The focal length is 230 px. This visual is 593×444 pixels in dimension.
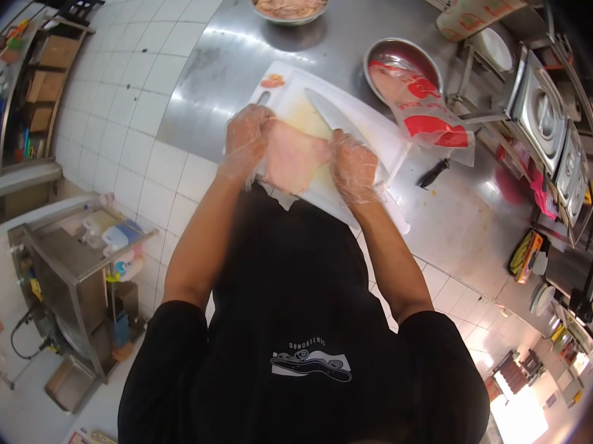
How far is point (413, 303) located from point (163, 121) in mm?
678

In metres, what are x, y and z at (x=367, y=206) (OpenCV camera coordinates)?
(0.126, -0.028, 0.387)

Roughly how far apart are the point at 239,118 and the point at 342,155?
191mm

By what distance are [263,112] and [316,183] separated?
181mm

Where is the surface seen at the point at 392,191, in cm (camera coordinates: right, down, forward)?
(21.5, -6.8, 47.0)

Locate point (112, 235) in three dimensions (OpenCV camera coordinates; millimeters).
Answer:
(-1302, 91, 1217)

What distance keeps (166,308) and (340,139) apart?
88.11 inches

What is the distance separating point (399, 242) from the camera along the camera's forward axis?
38.1cm

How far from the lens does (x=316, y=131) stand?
439mm

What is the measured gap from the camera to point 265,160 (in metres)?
0.459

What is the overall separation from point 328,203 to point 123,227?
5.312 ft

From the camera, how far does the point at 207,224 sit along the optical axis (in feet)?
1.128

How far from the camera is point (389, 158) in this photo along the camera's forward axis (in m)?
0.449

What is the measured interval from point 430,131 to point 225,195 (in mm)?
345

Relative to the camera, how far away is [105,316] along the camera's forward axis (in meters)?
1.074

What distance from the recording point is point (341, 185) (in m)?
0.394

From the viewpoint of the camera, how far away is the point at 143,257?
1476 millimetres

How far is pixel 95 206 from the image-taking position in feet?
4.068
